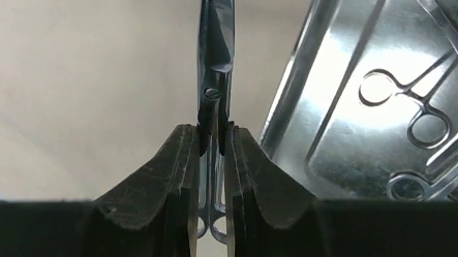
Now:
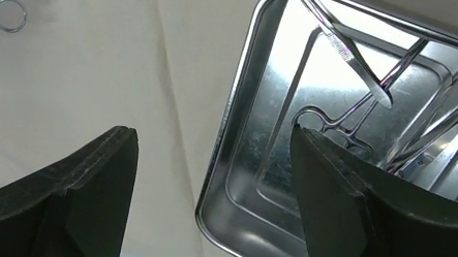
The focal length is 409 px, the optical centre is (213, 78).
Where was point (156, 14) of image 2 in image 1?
out of view
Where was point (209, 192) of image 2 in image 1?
hidden
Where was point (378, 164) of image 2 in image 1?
[456, 136]
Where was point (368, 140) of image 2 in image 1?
[444, 108]
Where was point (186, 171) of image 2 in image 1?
hidden
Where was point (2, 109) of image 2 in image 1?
[30, 83]
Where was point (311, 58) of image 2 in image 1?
[385, 11]
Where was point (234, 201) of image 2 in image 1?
hidden
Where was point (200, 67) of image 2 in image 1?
[254, 27]
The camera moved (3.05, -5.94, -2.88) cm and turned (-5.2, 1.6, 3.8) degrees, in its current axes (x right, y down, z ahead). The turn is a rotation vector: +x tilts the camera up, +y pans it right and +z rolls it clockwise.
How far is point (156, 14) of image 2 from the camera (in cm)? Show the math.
Match in image 1: out of view, so can't triangulate
Depth by eye ~ 33.2 cm
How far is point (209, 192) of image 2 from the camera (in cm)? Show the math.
Match in image 1: hidden, so can't triangulate
Depth by eye ~ 33.6 cm
